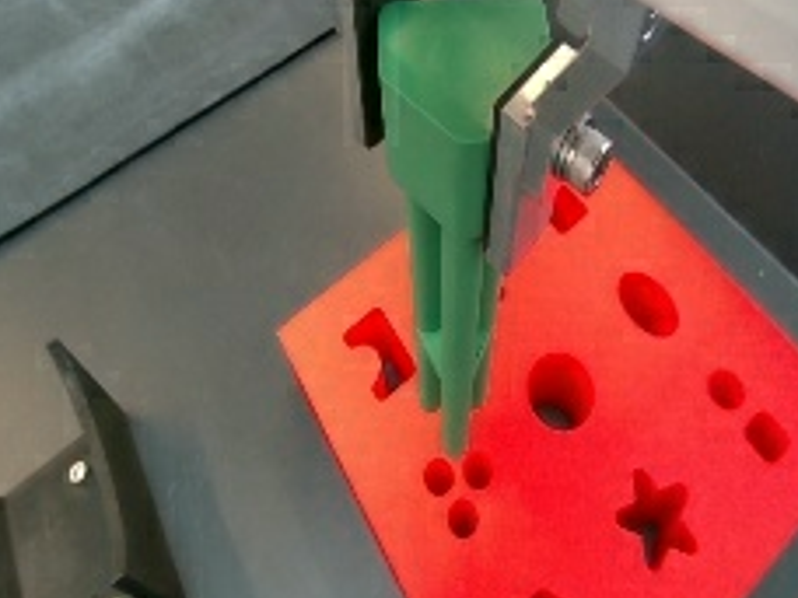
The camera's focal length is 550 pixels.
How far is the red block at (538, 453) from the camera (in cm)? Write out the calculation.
Real size: about 22.7 cm
Endpoints: (400, 587), (725, 274)
Apparent size = sqrt((725 - 400)^2 + (587 - 274)^2) = 451 px
Distance = focal length * real size / apparent size = 550 * 22.7 / 451 = 27.7 cm
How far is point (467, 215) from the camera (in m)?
0.130
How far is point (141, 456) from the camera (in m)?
0.347
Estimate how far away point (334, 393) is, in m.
0.303
